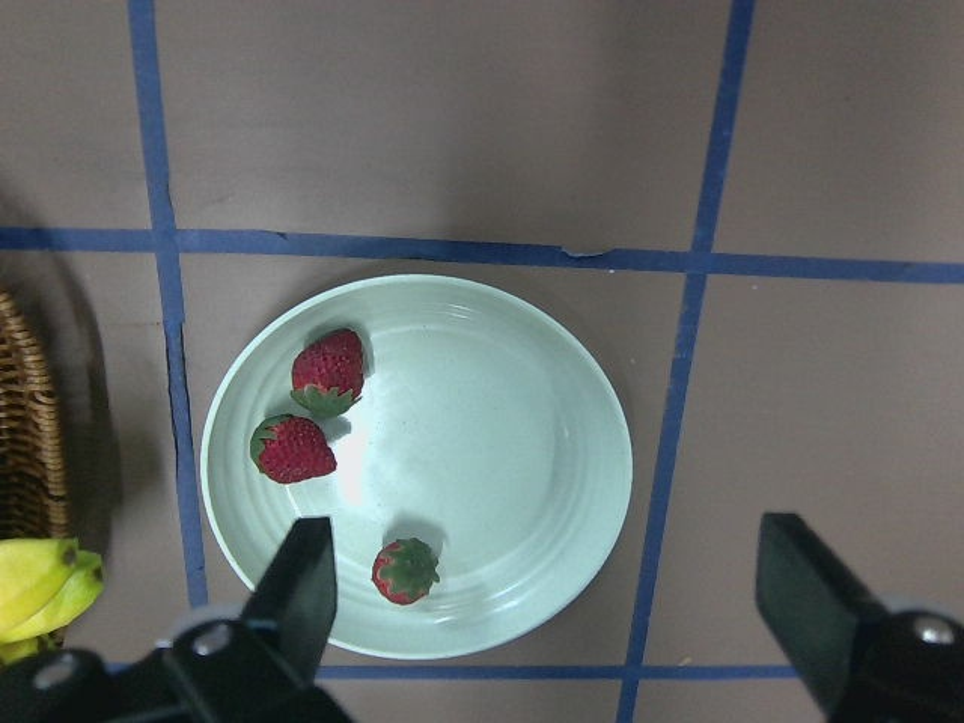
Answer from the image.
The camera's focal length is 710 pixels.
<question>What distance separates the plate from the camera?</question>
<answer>Roughly 0.340 m.</answer>
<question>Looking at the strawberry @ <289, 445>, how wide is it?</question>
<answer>Roughly 0.032 m.</answer>
